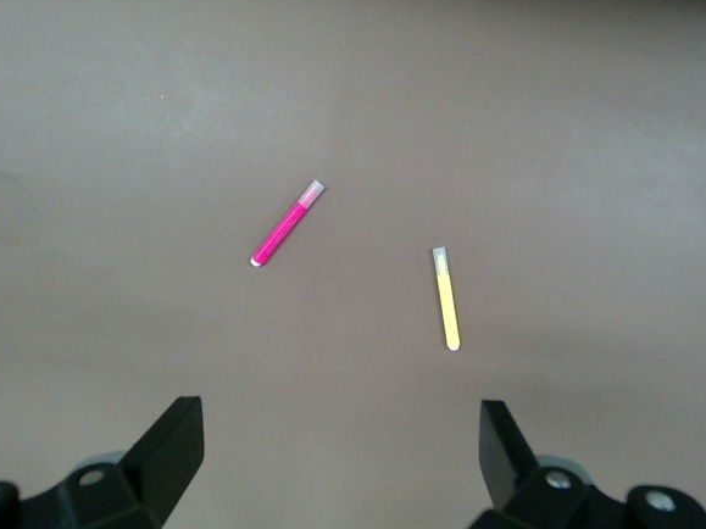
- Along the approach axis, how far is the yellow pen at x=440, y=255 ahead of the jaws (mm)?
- 431 millimetres
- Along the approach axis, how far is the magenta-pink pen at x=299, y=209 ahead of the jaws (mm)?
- 432 millimetres
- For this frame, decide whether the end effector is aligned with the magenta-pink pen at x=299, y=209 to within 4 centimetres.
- No
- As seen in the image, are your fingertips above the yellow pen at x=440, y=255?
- No
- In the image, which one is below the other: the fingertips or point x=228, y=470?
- Point x=228, y=470
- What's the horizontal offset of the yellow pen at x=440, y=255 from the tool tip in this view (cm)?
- Right: 9.4 centimetres
